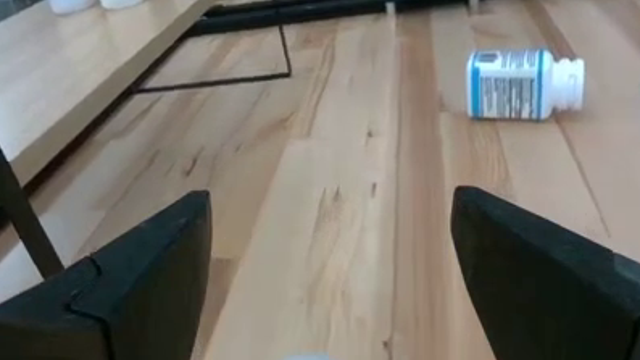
1. Tell me how far into the scene the bottle near <523, 84> sits, measured from the camera. Reply in plain English.
Approximately 39.9 cm.
2. Does the end effector need a leftward or rightward shift to align with the bottle near <523, 84>? Reply in plain English.
Going by the photo, right.
